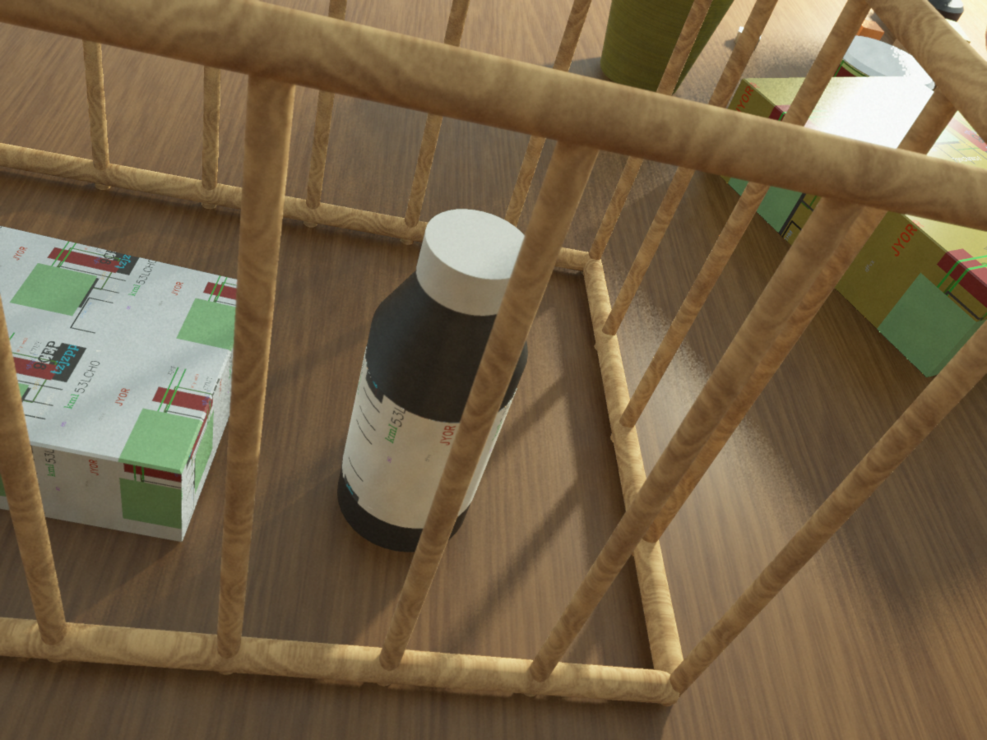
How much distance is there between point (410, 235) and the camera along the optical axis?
40.9cm

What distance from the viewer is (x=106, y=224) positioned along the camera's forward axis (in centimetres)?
37.1

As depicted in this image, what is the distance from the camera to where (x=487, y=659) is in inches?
10.35

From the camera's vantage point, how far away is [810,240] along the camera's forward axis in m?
0.145

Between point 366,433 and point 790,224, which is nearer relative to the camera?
point 366,433

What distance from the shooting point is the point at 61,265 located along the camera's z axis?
0.968 ft

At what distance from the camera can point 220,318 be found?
0.973 feet

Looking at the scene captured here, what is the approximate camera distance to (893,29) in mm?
207

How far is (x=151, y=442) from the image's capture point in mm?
254

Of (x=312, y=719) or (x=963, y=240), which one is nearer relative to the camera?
(x=312, y=719)

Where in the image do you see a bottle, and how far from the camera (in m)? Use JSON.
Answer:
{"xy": [425, 377], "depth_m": 0.237}

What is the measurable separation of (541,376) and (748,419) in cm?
9.8

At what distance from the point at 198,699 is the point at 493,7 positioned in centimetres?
55.1

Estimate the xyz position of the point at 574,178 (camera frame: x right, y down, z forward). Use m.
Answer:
(0.013, -0.030, 0.133)

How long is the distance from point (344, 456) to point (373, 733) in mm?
89

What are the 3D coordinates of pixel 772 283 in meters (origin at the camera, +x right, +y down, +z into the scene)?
(0.051, -0.016, 0.154)

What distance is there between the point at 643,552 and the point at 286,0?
448mm

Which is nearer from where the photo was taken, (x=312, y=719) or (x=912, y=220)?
(x=312, y=719)
